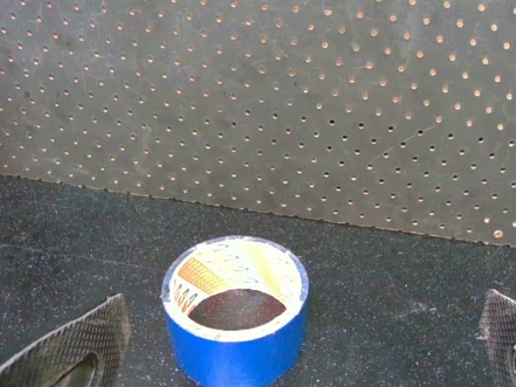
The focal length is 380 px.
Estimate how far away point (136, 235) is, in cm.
35.0
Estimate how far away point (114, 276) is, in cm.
30.7
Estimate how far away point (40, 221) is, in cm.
35.9
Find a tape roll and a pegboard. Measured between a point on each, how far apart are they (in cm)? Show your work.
Tape roll: pixel (235, 280), depth ≈ 29.4 cm
Pegboard: pixel (441, 104), depth ≈ 31.9 cm
Gap across the image ≈ 21.8 cm
Depth gap = 31.9 − 29.4 = 2.5 cm
Total distance = √(gap across the image² + depth gap²) = √(21.8² + 2.5²) = 21.9 cm
